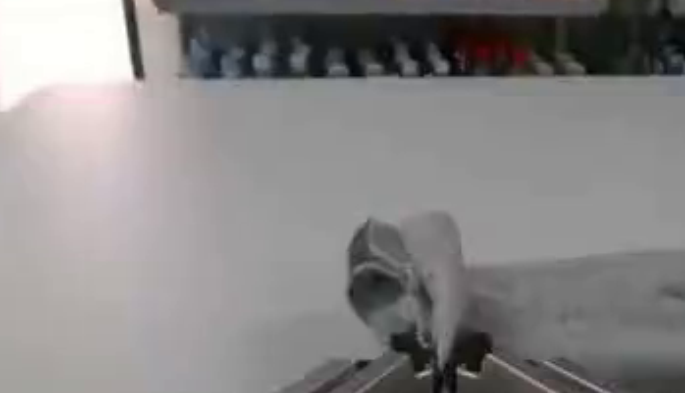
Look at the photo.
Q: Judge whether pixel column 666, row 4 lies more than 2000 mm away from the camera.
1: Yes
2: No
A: 2
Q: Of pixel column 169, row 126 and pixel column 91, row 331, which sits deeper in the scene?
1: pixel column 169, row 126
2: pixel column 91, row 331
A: 1
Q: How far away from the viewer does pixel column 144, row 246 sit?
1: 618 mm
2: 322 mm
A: 2
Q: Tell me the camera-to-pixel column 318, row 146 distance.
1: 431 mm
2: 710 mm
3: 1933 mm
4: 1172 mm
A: 1
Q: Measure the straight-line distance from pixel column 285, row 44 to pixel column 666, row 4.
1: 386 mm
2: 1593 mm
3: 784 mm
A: 3
